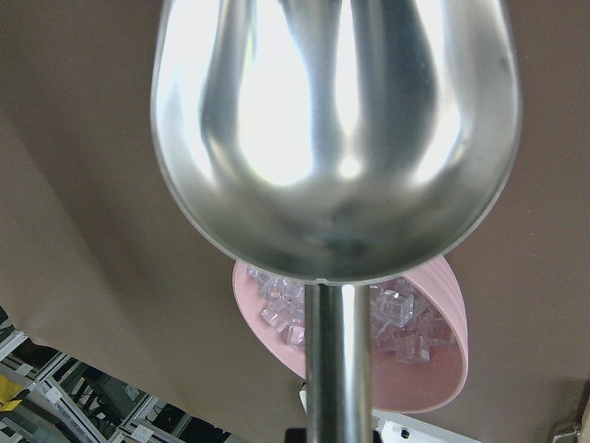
**Question:** Of the spot at pixel (3, 148) and the scoop seen at (336, 129), which has the smaller depth?
**Answer:** The scoop seen at (336, 129)

**Question:** Using depth, how far is the scoop seen at (336, 129) from the spot at pixel (252, 377)? No need to be exact.
**Answer:** 64cm

**Question:** Give me the depth of the spot at pixel (329, 329). No need to be exact.
**Answer:** 10cm

**Question:** Tell me whether the spot at pixel (478, 108) is closer to the camera than the spot at pixel (475, 275).
**Answer:** Yes

**Question:** is the spot at pixel (365, 360) nearer to camera compared to the spot at pixel (271, 377)
**Answer:** Yes

**Question:** Camera-to-spot at pixel (252, 377) range? No need to be exact.
**Answer:** 70cm

